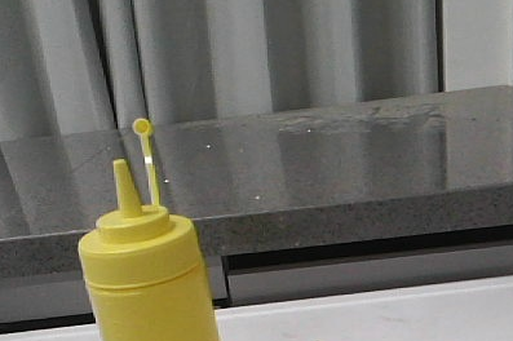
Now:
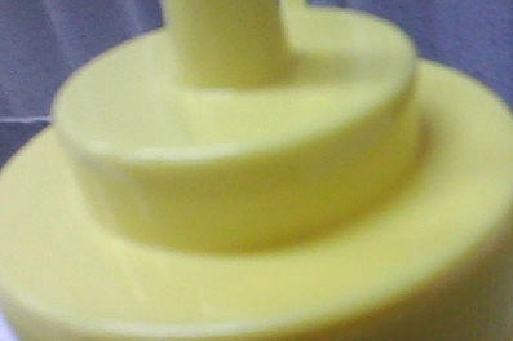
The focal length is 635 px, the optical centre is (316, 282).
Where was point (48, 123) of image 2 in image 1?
out of view
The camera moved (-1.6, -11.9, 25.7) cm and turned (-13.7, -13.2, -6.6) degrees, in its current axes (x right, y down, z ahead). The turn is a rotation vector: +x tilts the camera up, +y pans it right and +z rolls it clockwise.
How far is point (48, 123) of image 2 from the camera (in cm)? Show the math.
Match in image 1: out of view, so can't triangulate
Depth by eye: about 36.9 cm
